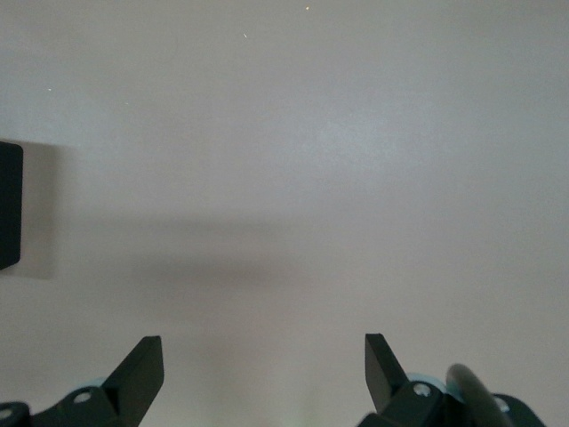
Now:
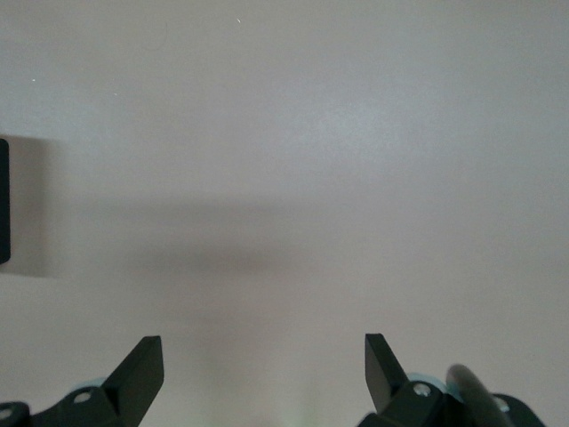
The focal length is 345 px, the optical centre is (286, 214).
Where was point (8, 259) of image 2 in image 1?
[17, 260]
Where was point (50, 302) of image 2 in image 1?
[56, 304]
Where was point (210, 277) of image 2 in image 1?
[213, 280]
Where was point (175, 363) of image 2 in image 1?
[178, 365]
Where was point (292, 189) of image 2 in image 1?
[294, 195]
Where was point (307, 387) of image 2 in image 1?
[307, 390]
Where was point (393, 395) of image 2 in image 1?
on the gripper
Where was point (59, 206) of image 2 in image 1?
[68, 210]
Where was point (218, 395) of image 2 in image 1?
[219, 398]
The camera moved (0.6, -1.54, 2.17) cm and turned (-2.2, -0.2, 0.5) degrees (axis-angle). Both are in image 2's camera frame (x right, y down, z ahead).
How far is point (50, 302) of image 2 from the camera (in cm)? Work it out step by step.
Match in image 1: (56, 304)
Lens distortion: small
Without the rotation = (56, 304) rotated by (2.2, 0.2, -0.5) degrees = (61, 292)
Parallax in x = 61 - 50 = 11 px
Pixels from centre = 61 - 286 = -225 px
Depth = (focal length * move right - pixels from centre * move ahead) / parallax = (345 * 0.6 - (-225) * 2.17) / 11 = (207 - (-488.25)) / 11 = 695.25 / 11 = 63.2 cm
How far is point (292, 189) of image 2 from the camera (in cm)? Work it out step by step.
Match in image 1: (294, 195)
Lens distortion: small
Without the rotation = (294, 195) rotated by (2.2, 0.2, -0.5) degrees = (295, 182)
Parallax in y = 182 - 189 = -7 px, too small to triangulate
Depth ~ 59.5 cm
